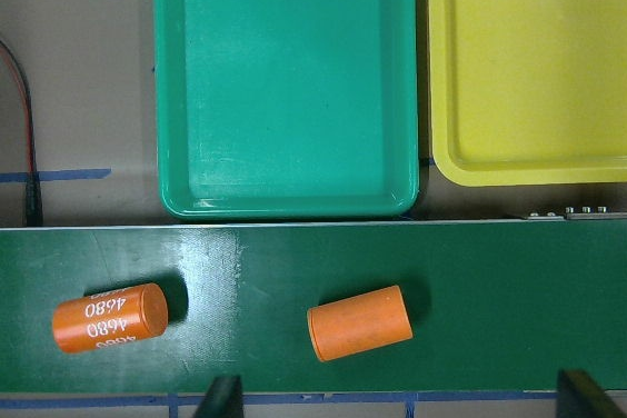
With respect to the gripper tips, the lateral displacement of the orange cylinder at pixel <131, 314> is 20.4 centimetres left.
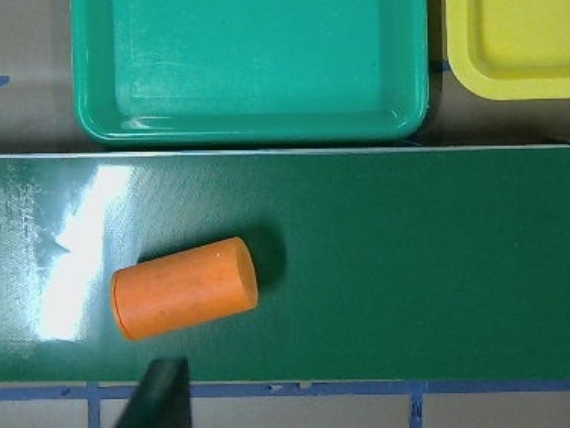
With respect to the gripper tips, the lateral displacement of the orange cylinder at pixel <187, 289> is 11.2 centimetres left.
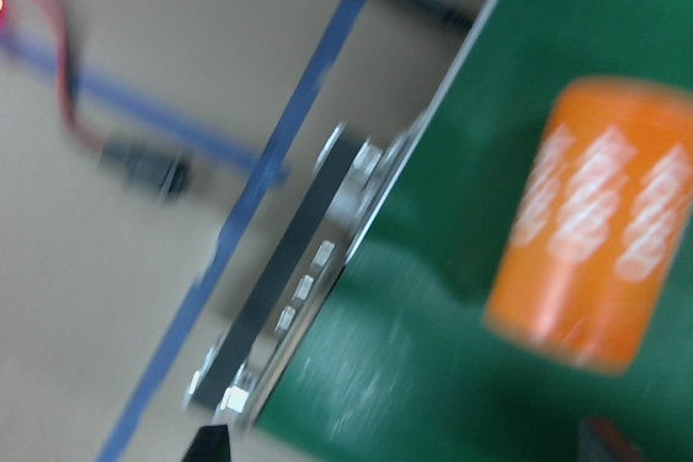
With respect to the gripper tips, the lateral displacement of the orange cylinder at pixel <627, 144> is 6.6 centimetres right.
